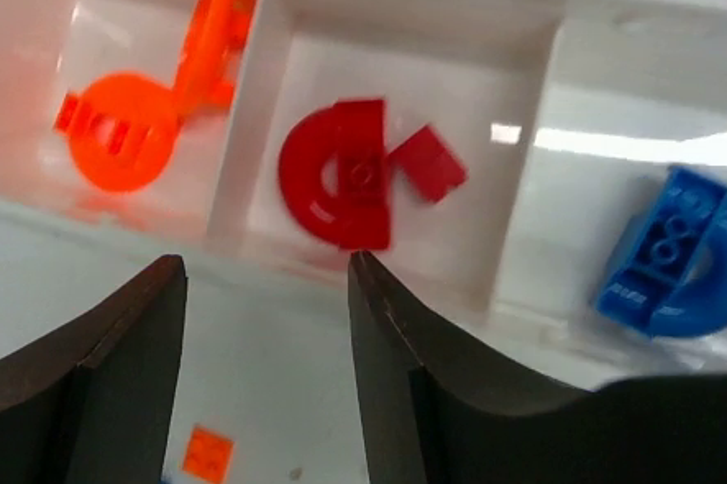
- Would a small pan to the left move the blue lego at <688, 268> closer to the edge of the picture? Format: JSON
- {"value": "yes"}
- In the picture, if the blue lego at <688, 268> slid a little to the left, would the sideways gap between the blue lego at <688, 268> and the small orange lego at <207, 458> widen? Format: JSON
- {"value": "no"}
